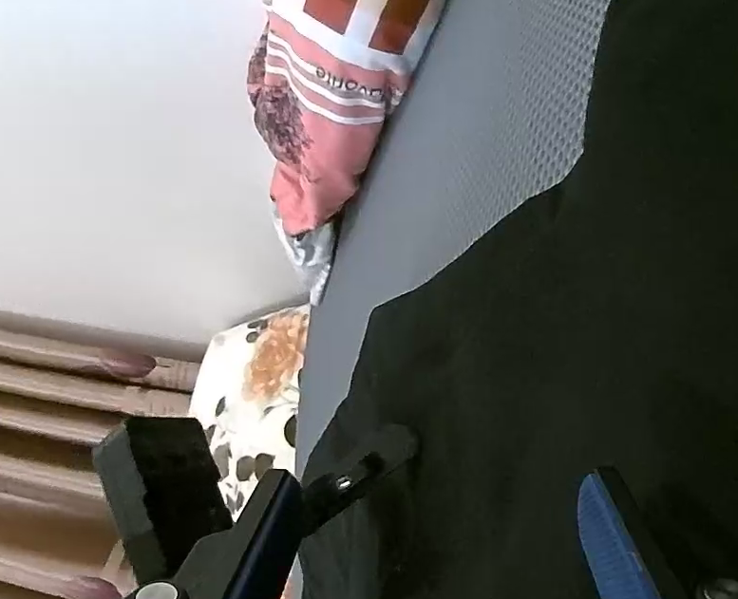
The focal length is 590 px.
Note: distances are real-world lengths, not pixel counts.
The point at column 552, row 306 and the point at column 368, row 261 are 388 millimeters apart.
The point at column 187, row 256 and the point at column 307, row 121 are 602 millimeters apart.
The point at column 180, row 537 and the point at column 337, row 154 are 427 millimeters apart.
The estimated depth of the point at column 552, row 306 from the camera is 179 millimeters.
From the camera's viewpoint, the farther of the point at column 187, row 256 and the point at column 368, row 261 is the point at column 187, row 256.
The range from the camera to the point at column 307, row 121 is 570 millimeters.
